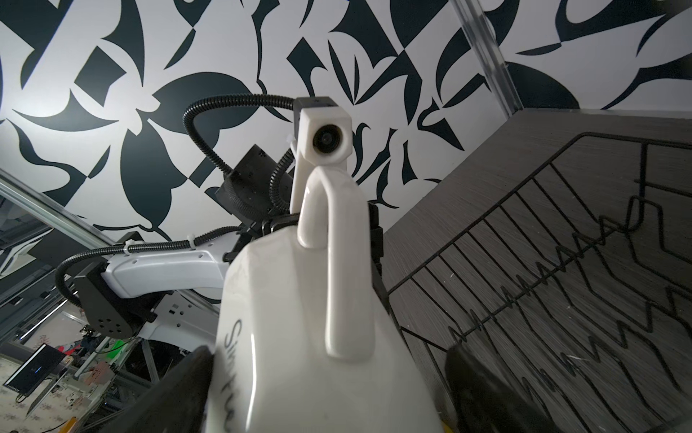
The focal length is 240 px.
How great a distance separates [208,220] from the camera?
67.4 cm

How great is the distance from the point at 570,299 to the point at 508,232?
13.6 centimetres

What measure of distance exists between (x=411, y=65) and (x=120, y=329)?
748 millimetres

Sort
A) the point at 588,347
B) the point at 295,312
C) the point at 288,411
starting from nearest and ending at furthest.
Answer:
1. the point at 288,411
2. the point at 295,312
3. the point at 588,347

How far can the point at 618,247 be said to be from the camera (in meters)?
0.304

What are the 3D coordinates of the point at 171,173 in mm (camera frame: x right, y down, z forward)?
(-402, -108, 614)

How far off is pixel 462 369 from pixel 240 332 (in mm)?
78

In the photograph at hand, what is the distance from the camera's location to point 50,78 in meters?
0.512

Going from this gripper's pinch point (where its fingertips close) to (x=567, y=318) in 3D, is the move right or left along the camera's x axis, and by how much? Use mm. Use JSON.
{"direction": "right", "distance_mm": 291}

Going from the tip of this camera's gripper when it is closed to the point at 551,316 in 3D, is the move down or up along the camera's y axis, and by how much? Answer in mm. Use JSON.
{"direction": "down", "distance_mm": 64}

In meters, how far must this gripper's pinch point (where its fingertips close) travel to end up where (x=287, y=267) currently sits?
0.037

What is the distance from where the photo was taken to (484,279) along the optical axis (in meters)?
0.392

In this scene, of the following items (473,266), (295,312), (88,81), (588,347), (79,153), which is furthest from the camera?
(79,153)

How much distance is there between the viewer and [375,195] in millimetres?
716

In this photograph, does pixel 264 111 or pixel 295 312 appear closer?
pixel 295 312

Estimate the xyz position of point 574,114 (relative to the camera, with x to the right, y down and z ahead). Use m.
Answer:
(0.479, -0.191, 0.475)

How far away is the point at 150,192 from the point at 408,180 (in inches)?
27.61

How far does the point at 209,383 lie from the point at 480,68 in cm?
79.3

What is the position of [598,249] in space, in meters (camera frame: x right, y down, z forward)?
(0.352, 0.037, 0.317)

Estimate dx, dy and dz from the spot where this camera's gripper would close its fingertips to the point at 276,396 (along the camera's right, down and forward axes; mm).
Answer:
(-13, -8, -32)

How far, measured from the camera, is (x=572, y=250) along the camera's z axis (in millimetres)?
336

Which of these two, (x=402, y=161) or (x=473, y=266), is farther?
(x=402, y=161)

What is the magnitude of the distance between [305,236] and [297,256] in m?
0.011

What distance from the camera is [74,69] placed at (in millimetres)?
512

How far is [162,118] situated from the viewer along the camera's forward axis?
1.858 feet

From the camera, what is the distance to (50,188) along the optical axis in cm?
59.2
